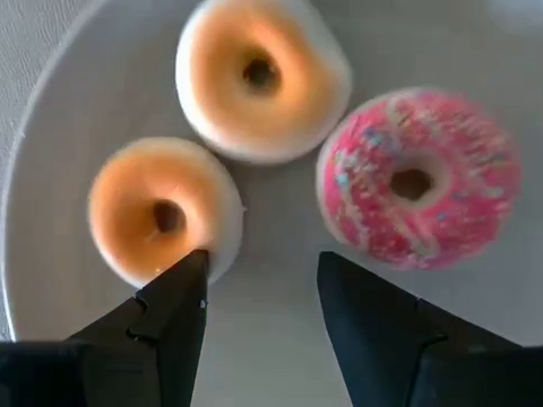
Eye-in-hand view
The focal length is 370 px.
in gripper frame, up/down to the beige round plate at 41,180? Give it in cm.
Up by 1.6 centimeters.
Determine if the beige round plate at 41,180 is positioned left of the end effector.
Yes.
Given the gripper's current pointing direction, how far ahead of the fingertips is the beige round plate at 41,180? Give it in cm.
Around 4.4 centimeters.
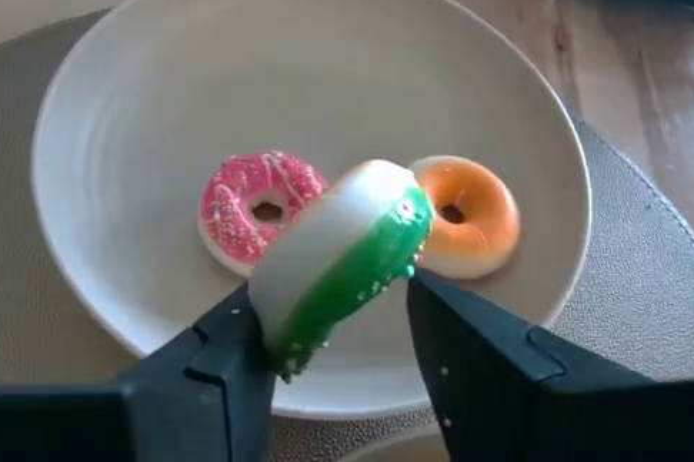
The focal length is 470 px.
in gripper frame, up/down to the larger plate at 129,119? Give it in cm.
Up by 2.4 centimeters.
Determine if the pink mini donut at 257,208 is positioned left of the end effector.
Yes.
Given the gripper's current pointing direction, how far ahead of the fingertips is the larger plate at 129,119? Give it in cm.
Around 9.3 centimeters.
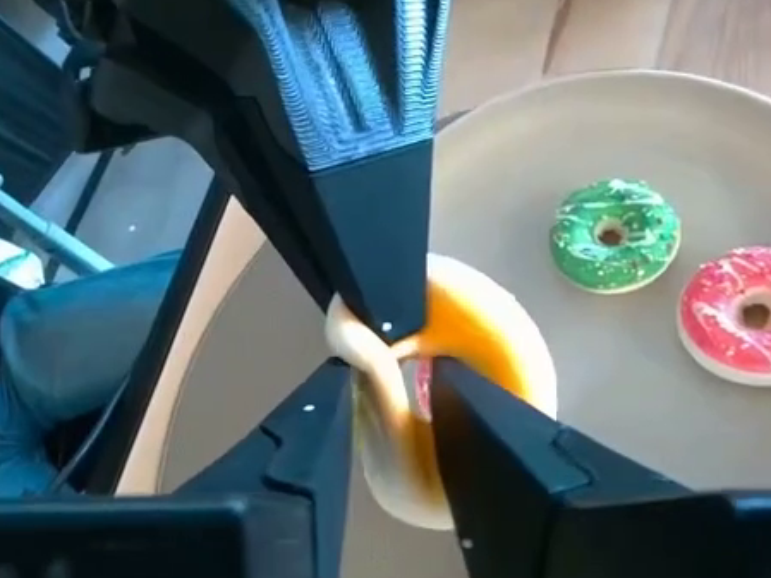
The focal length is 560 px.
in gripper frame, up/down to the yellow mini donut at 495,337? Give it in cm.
Up by 0.9 centimeters.
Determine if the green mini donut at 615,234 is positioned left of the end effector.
No.
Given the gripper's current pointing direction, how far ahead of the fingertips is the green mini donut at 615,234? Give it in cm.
Around 13.0 centimeters.
